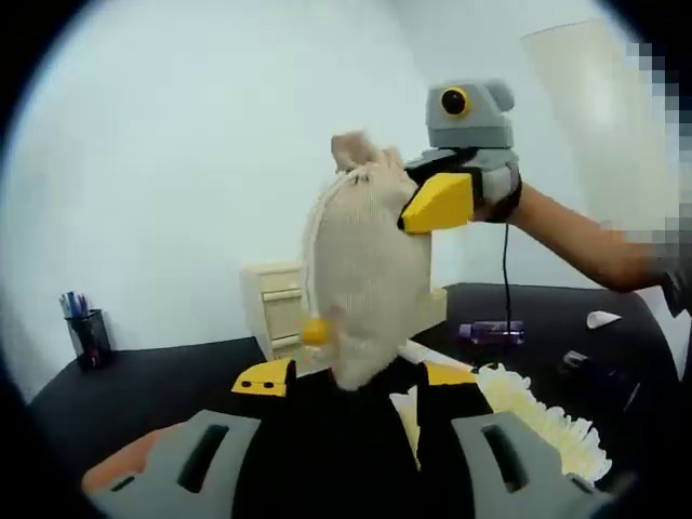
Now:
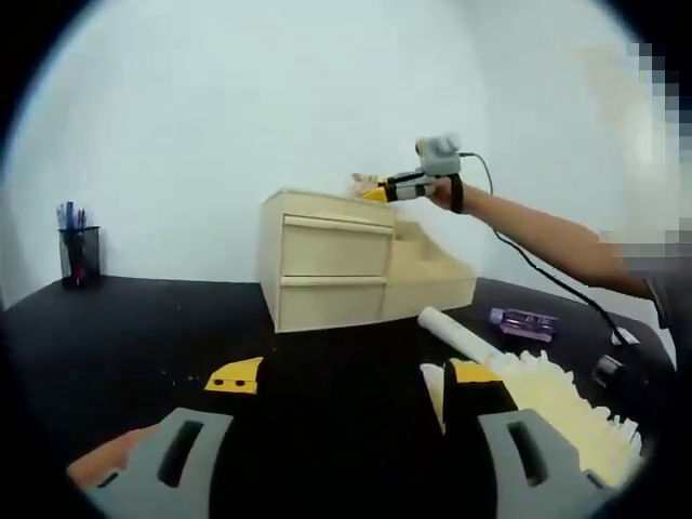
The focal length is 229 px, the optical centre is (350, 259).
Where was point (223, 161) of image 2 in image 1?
[199, 233]
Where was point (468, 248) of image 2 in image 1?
[441, 261]
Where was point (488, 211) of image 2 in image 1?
moved
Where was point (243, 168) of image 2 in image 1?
[219, 236]
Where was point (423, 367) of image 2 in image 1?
[391, 396]
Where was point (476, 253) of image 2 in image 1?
[449, 264]
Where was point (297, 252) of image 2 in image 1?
[278, 319]
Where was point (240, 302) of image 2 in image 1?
[241, 354]
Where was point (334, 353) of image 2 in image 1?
[323, 392]
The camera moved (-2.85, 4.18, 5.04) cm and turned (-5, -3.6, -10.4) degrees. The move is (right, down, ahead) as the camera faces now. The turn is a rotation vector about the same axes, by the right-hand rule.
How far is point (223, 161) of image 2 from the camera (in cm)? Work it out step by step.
Match in image 1: (199, 233)
Lens distortion: too large to triangulate
Estimated depth: about 34.1 cm
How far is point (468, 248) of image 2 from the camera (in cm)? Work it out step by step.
Match in image 1: (441, 261)
Lens distortion: too large to triangulate
Estimated depth: about 68.2 cm
